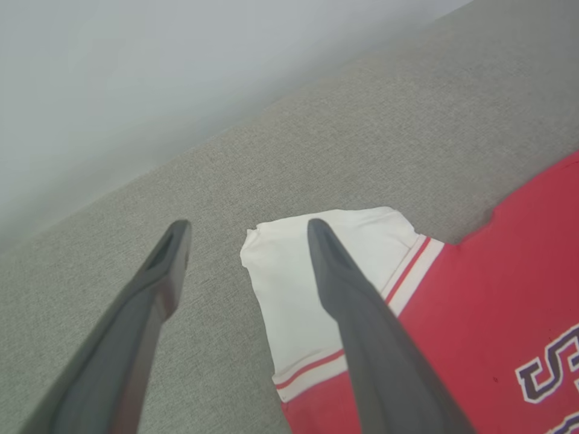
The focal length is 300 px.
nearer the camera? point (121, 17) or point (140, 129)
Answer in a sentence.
I'd say point (121, 17).
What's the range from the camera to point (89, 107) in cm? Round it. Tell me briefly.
Maybe 36 centimetres.
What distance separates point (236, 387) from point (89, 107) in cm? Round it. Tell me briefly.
Close to 39 centimetres.
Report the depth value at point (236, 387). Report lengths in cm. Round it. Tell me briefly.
21 centimetres.
